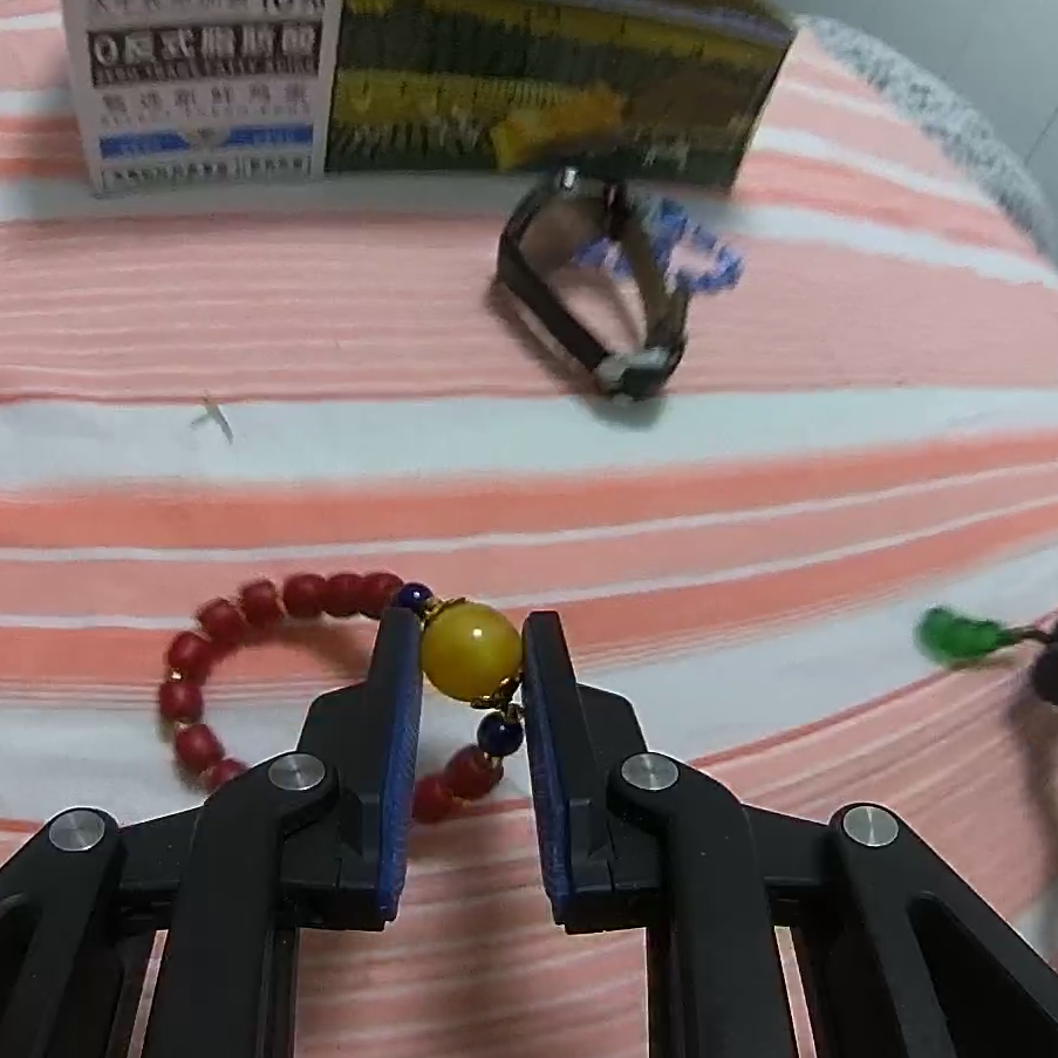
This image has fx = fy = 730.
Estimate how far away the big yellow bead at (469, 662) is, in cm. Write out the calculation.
True span: about 1.7 cm
Opposite edges: (465, 702), (477, 602)
Span in pixels = sqrt((477 - 465)^2 + (702 - 602)^2) = 101 px
Depth = focal length * true span / span in pixels = 730 * 1.7 / 101 = 12.3 cm
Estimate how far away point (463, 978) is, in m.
0.104
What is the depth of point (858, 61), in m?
0.789
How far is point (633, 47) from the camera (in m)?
0.210
